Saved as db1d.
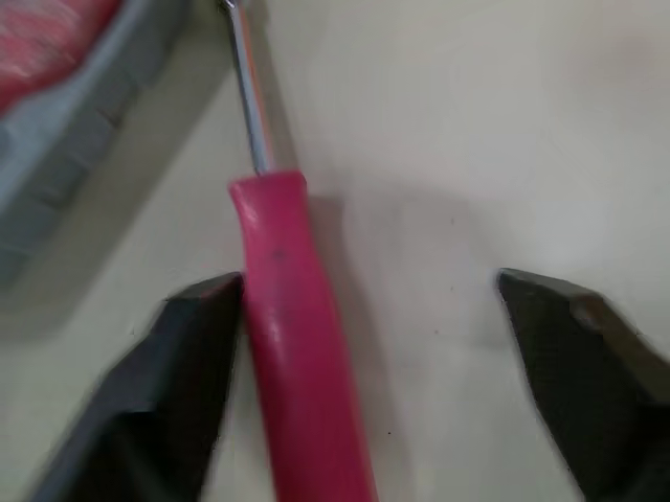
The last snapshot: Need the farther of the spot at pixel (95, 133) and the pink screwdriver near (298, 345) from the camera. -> the spot at pixel (95, 133)
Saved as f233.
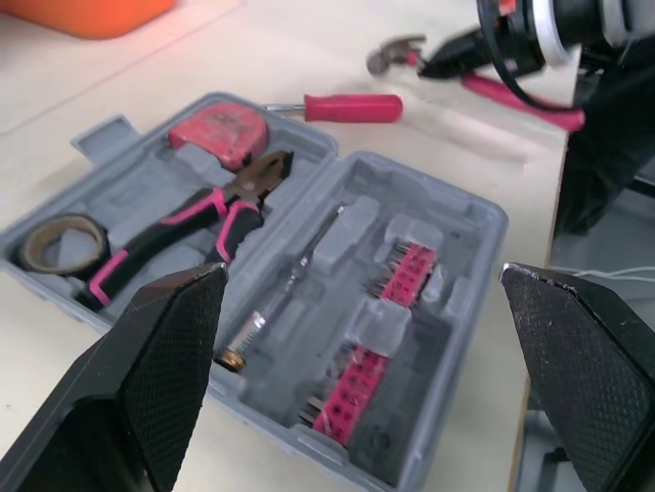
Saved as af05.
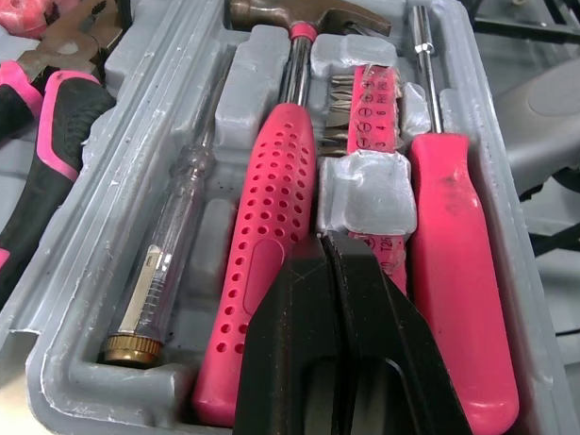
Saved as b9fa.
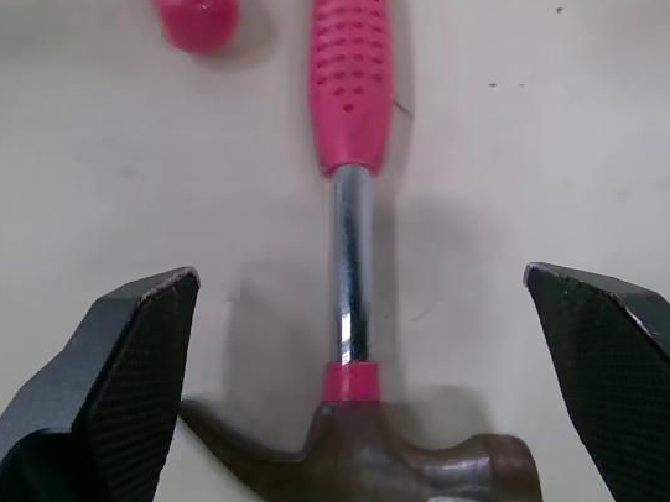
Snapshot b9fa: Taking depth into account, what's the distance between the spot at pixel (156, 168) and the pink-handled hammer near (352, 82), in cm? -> approx. 5.2 centimeters
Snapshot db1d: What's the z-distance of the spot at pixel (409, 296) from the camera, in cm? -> approx. 9.7 centimeters
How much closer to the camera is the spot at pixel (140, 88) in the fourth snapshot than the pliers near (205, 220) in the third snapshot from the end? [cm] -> 12.2 centimeters
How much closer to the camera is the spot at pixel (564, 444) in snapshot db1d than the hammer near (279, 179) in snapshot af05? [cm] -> 3.4 centimeters
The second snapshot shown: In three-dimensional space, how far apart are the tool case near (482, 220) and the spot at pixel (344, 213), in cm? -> approx. 9.8 centimeters
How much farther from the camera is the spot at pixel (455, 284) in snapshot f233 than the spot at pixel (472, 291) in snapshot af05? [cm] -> 14.3 centimeters
